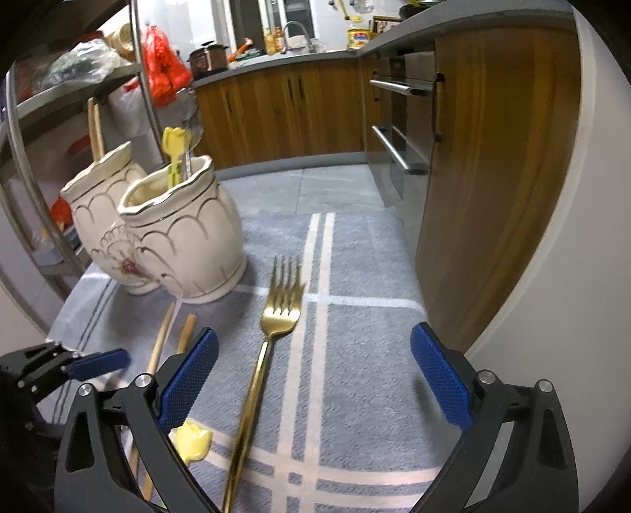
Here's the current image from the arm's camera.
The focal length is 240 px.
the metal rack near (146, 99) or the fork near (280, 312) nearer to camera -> the fork
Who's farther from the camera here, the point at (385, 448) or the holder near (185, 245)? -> the holder near (185, 245)
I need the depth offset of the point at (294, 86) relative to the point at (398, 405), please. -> 41.7 inches
